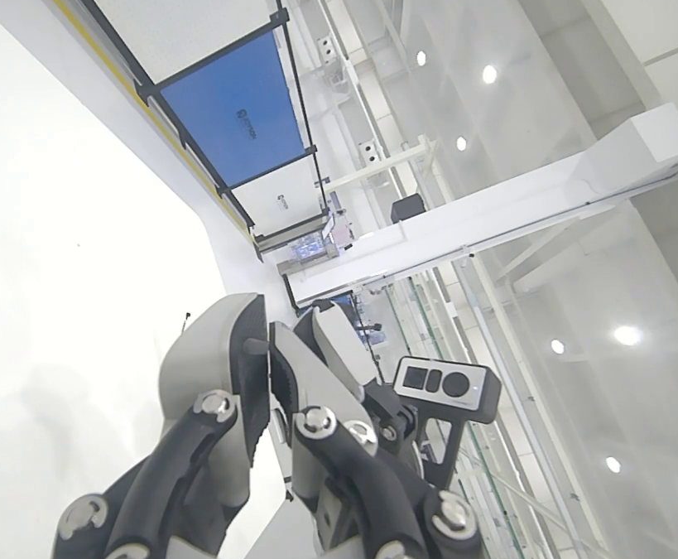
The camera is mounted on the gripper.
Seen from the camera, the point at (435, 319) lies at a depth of 15.5 ft.
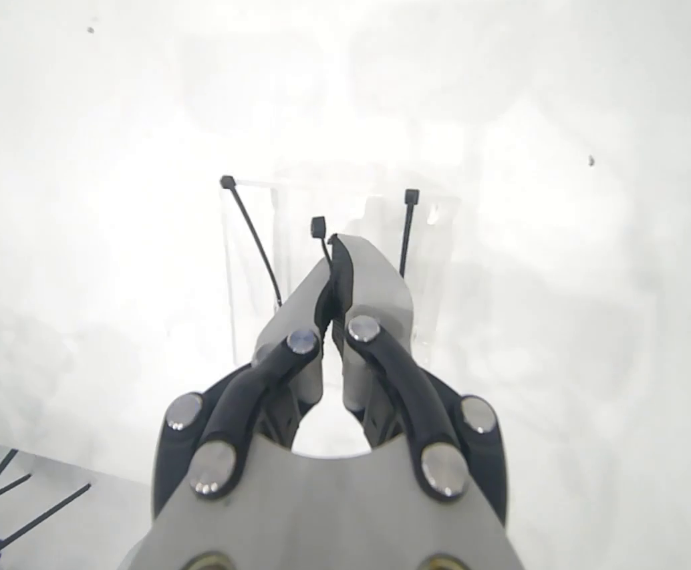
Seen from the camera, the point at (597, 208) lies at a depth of 0.4 ft.
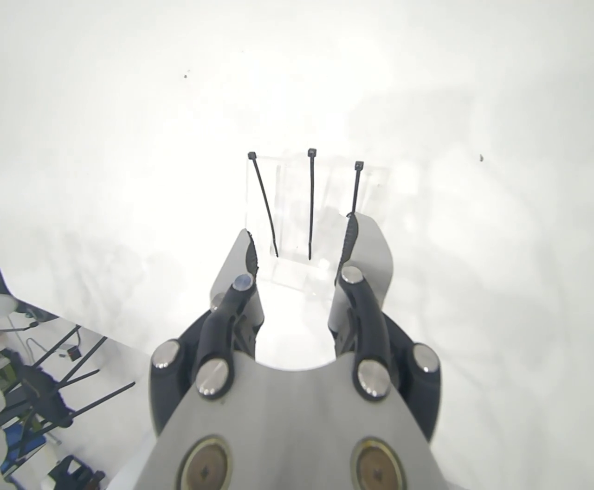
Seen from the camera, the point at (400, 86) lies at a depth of 0.4 ft.
